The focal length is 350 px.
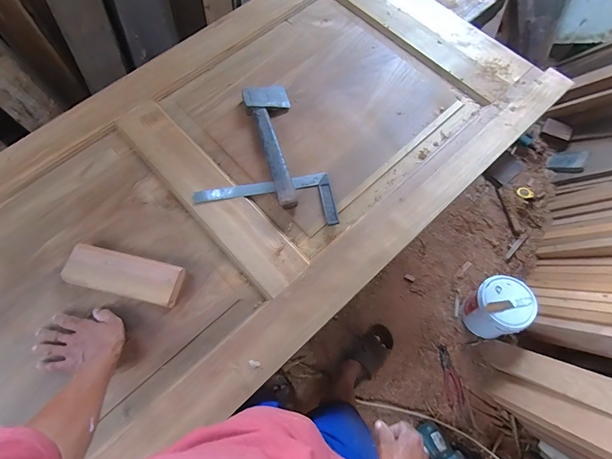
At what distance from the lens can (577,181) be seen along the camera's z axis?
140.6 cm

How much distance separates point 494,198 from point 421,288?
0.521 m

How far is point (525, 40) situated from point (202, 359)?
1787 millimetres

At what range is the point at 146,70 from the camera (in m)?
0.901

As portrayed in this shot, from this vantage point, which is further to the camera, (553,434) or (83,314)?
(553,434)

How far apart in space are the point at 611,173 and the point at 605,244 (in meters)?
0.321

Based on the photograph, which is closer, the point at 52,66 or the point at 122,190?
the point at 122,190

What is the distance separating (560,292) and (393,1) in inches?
43.54

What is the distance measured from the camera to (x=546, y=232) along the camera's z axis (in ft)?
4.655

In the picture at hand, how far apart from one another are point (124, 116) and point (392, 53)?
70.8 centimetres

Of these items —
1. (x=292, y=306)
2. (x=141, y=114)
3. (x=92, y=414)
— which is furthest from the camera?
(x=141, y=114)

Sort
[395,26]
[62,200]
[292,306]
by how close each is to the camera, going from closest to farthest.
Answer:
1. [292,306]
2. [62,200]
3. [395,26]

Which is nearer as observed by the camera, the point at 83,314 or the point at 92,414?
the point at 92,414

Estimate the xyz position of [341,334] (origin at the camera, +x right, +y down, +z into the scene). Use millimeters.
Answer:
(134, 397, 1311)

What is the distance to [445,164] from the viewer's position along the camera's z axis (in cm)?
80.0

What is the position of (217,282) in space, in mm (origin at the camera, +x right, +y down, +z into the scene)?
(-181, 109, 705)

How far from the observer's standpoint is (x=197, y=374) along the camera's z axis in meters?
0.637

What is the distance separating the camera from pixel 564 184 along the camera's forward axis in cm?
144.6

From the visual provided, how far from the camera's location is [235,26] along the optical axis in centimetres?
96.5

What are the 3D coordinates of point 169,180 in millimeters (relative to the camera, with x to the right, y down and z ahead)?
(-312, -113, 794)

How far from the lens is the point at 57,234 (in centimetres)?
73.1

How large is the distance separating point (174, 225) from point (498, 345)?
1.171 m

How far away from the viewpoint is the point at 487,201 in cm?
150.2
